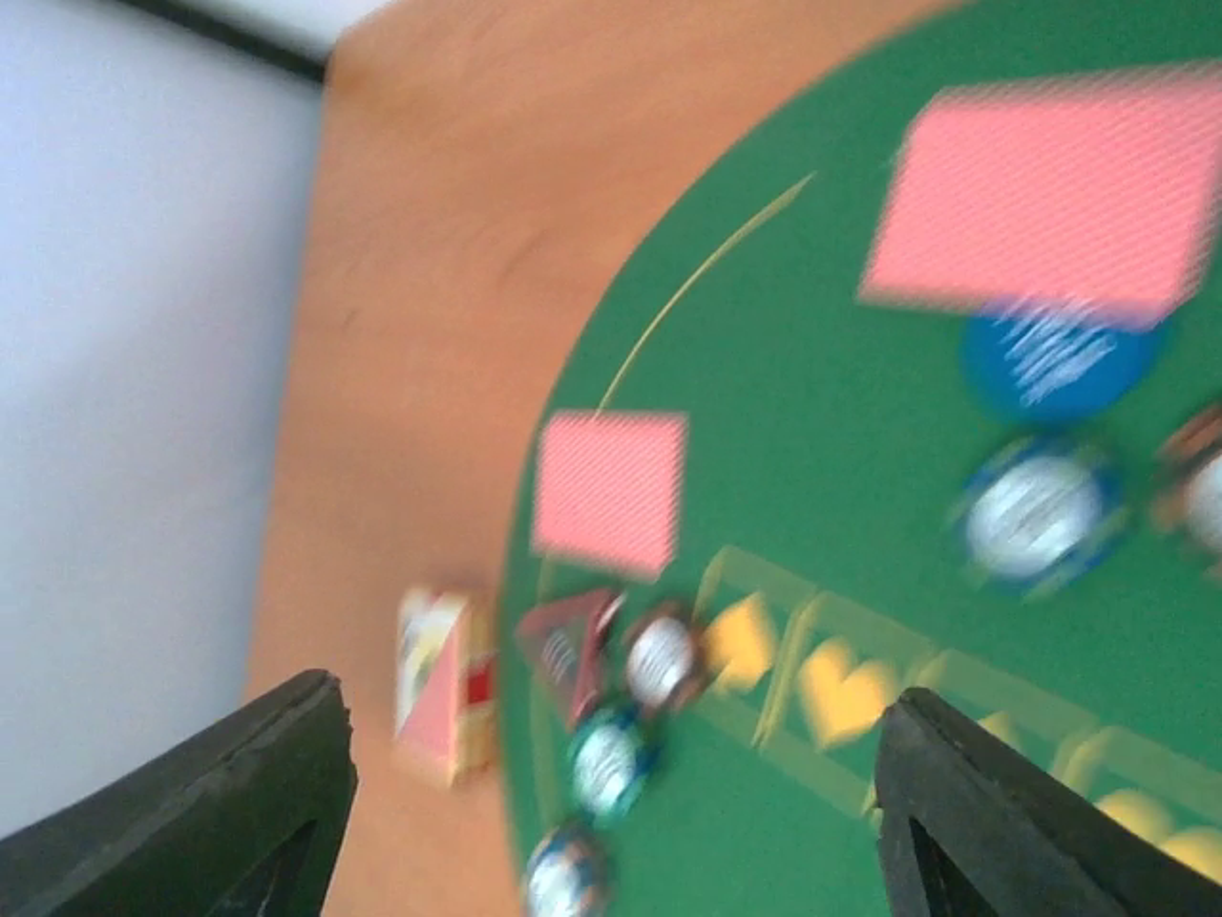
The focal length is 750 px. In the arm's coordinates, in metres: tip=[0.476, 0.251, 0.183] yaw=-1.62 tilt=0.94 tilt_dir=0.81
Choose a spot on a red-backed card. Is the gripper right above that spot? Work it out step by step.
Red-backed card: at (1051, 190)
Spot straight below the gripper: (1049, 624)
Gap right in the picture ≈ 0.007 m
Gap up in the picture ≈ 0.124 m
Picture right, in the arm's axes = (cos(yaw), sin(yaw)) = (cos(-1.62), sin(-1.62)) = (-0.049, -0.999)
Picture up, in the arm's axes = (-sin(yaw), cos(yaw)) = (0.999, -0.049)
Move = gap right * picture right + gap up * picture up = 0.007 * (-0.049, -0.999) + 0.124 * (0.999, -0.049) = (0.124, -0.013) m
Goal = tip + move = (0.476, 0.251) + (0.124, -0.013) = (0.600, 0.238) m
Distance to move = sqrt(0.124^2 + (-0.013)^2) = 0.125 m
Lined up (within 0.02 m)? 0.125 >= 0.02, so no
